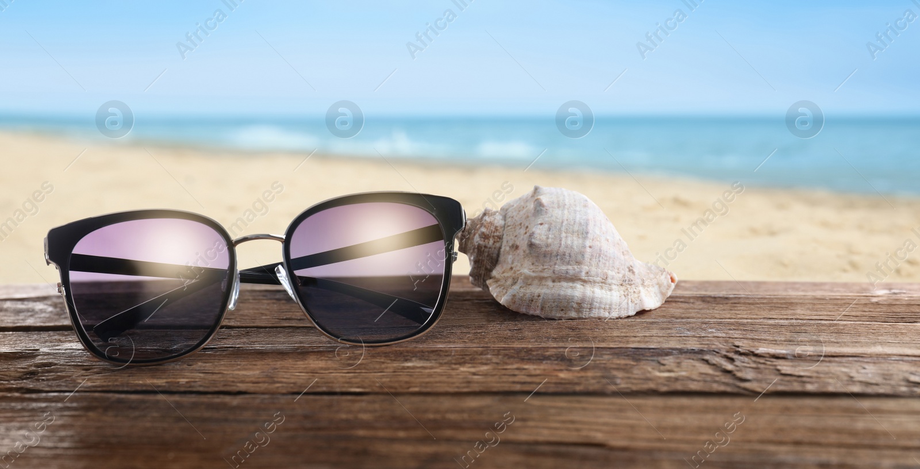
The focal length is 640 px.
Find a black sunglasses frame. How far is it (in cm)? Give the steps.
Position in the image: (262, 273)
Opposite edges: (60, 273), (453, 243)
Apparent size = √((453 − 60)² + (273 − 243)²) = 394 px
True size ≈ 13.4 cm
Depth = focal length × true size / apparent size = 640 × 13.4 / 394 = 21.8 cm
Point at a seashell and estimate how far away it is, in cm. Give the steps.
Position in the image: (560, 260)
Opposite edges: (461, 232), (671, 291)
Apparent size = √((671 − 461)² + (291 − 232)²) = 218 px
True size ≈ 7.8 cm
Depth = focal length × true size / apparent size = 640 × 7.8 / 218 = 22.9 cm
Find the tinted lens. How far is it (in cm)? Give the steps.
Position in the image: (150, 287)
Opposite edges: (75, 306), (229, 265)
Apparent size = √((229 − 75)² + (306 − 265)²) = 159 px
True size ≈ 5.5 cm
Depth = focal length × true size / apparent size = 640 × 5.5 / 159 = 22.1 cm
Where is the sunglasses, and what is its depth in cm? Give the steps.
Position in the image: (200, 273)
Opposite edges: (60, 288), (453, 258)
Apparent size = √((453 − 60)² + (288 − 258)²) = 394 px
True size ≈ 13.8 cm
Depth = focal length × true size / apparent size = 640 × 13.8 / 394 = 22.4 cm
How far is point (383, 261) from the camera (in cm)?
23.1
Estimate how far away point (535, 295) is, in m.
0.221
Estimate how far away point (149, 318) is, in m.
0.220
